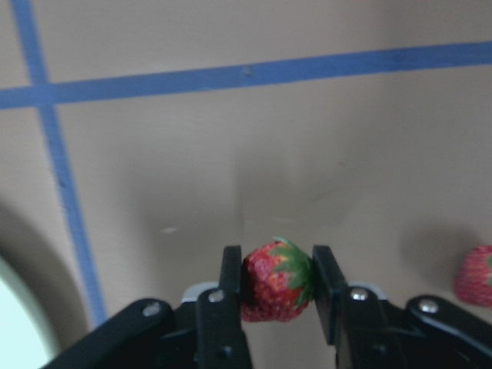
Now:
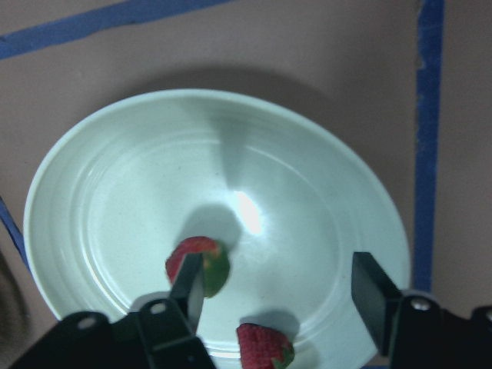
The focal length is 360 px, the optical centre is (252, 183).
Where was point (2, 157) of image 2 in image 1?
out of view
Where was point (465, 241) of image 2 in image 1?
hidden
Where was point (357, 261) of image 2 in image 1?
on the gripper
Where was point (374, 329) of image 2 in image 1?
on the gripper
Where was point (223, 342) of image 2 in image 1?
out of view
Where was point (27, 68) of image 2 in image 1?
out of view
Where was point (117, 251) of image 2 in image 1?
out of view
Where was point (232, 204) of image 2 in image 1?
out of view
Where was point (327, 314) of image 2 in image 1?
out of view
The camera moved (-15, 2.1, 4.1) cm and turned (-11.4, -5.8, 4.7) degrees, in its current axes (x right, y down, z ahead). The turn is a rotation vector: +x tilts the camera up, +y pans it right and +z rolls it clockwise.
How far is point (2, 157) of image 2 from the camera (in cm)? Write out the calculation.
Same point in image 1: out of view, so can't triangulate
Estimated depth: about 19.8 cm
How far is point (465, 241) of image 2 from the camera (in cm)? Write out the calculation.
Same point in image 1: hidden, so can't triangulate
Estimated depth: about 18.7 cm
